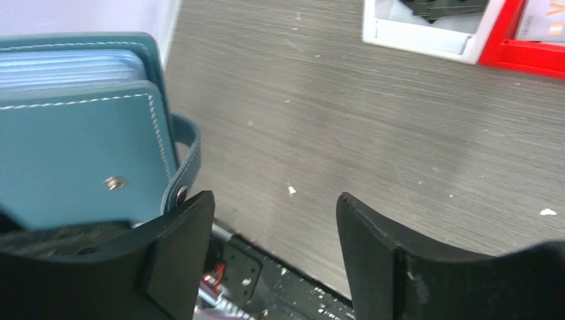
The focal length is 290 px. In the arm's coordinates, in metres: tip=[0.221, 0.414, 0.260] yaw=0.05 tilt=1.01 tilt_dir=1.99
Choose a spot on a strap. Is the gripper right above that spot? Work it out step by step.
Strap: at (187, 131)
Where the gripper would land: (371, 184)
Error right in the image ≈ -0.031 m
Error up in the image ≈ 0.034 m
Image right, in the arm's axes = (cos(yaw), sin(yaw)) = (cos(0.05), sin(0.05)) = (0.999, 0.050)
Image up, in the arm's axes = (-sin(yaw), cos(yaw)) = (-0.050, 0.999)
Move = error right · image right + error up · image up = -0.031 · (0.999, 0.050) + 0.034 · (-0.050, 0.999) = (-0.033, 0.032) m
New position = tip + move = (0.221, 0.414) + (-0.033, 0.032) = (0.188, 0.446) m
Length of the move = √((-0.033)² + 0.032²) = 0.046 m
Lined up (within 0.02 m)? 0.046 ≥ 0.02, so no
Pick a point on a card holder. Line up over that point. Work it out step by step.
Card holder: at (92, 169)
Where the gripper would land: (371, 184)
Error right in the image ≈ -0.042 m
Error up in the image ≈ 0.014 m
Image right, in the arm's axes = (cos(yaw), sin(yaw)) = (cos(0.05), sin(0.05)) = (0.999, 0.050)
Image up, in the arm's axes = (-sin(yaw), cos(yaw)) = (-0.050, 0.999)
Move = error right · image right + error up · image up = -0.042 · (0.999, 0.050) + 0.014 · (-0.050, 0.999) = (-0.043, 0.012) m
New position = tip + move = (0.221, 0.414) + (-0.043, 0.012) = (0.178, 0.426) m
Length of the move = √((-0.043)² + 0.012²) = 0.045 m
Lined up to begin with (within 0.02 m)? 0.045 ≥ 0.02, so no
